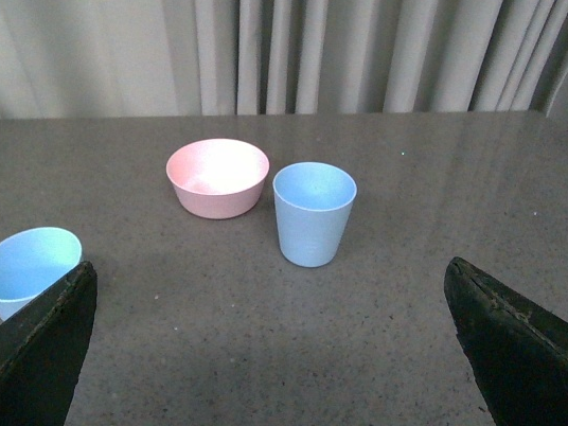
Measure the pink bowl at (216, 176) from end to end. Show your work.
Actual span ≈ 11.4 cm
Endpoints: (169, 179), (264, 179)
Span in the image = 264 - 169 = 95 px
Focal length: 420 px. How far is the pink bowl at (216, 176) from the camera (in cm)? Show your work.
Distance from the camera = focal length × actual span / span in the image = 420 × 11.4 / 95 = 50.4 cm
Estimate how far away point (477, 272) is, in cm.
9.1
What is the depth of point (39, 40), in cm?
66.6
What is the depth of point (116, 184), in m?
0.557
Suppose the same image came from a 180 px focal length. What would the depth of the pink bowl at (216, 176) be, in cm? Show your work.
Distance from the camera = focal length × actual span / span in the image = 180 × 11.4 / 95 = 21.6 cm
